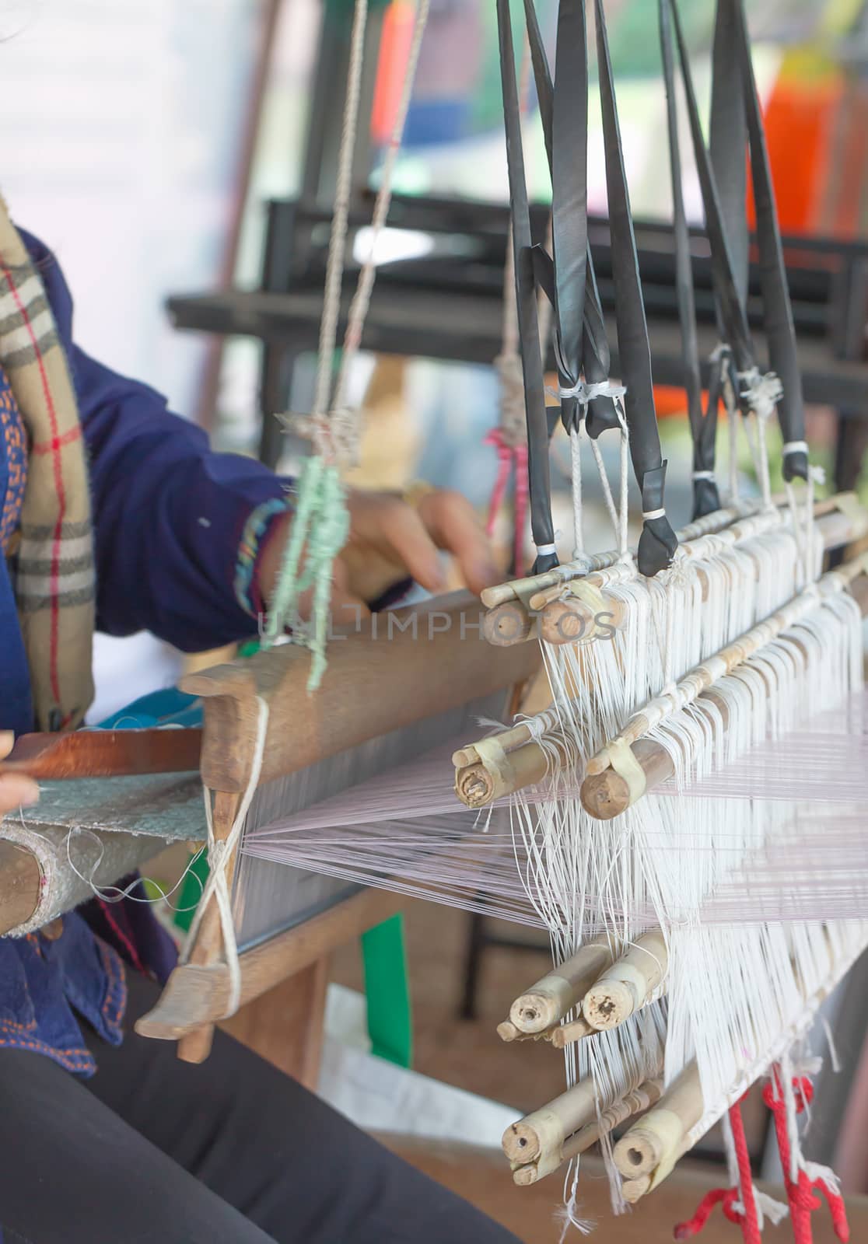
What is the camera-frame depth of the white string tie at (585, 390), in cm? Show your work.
Opposite edges: (544, 390), (624, 394)
True span across the view: about 4.1 cm
Apparent span = sqrt((624 - 544)^2 + (394 - 390)^2) = 80 px
Focal length: about 3220 px
Distance = focal length * true span / apparent span = 3220 * 4.1 / 80 = 165.0 cm
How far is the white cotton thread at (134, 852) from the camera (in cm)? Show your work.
Opposite edges: (65, 867), (206, 868)
True span across the view: about 7.3 cm
Apparent span = sqrt((206 - 65)^2 + (868 - 867)^2) = 141 px
Distance = focal length * true span / apparent span = 3220 * 7.3 / 141 = 166.7 cm
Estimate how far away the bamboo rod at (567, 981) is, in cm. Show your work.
Opposite edges: (514, 1029), (611, 948)
True span across the view: about 6.3 cm
Apparent span = sqrt((611 - 514)^2 + (1029 - 948)^2) = 126 px
Distance = focal length * true span / apparent span = 3220 * 6.3 / 126 = 161.0 cm
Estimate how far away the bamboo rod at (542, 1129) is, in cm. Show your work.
Opposite edges: (503, 1153), (595, 1095)
True span across the view: about 5.3 cm
Apparent span = sqrt((595 - 503)^2 + (1153 - 1095)^2) = 109 px
Distance = focal length * true span / apparent span = 3220 * 5.3 / 109 = 156.6 cm
